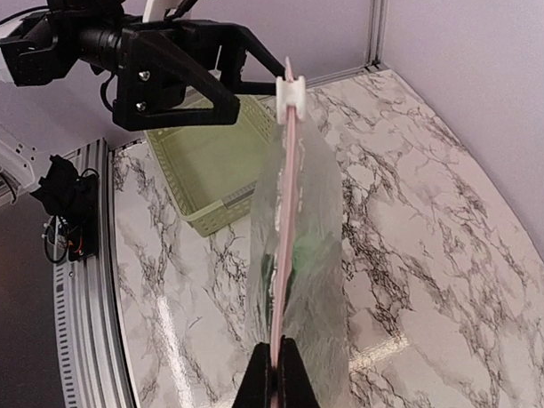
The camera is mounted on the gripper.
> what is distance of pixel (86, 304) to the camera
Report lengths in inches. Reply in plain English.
Roughly 17.5 in from the viewpoint.
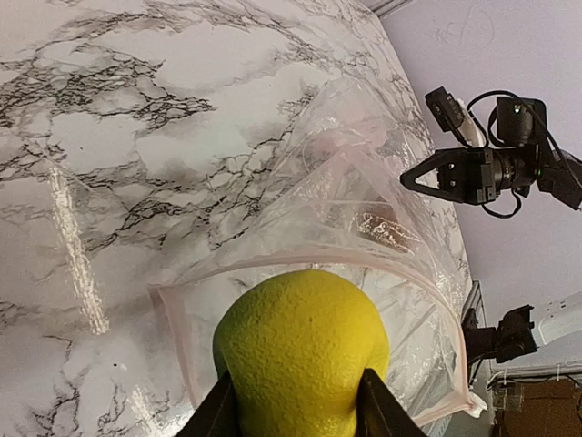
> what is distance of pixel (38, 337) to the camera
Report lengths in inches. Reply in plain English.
Roughly 4.4 in from the viewpoint.
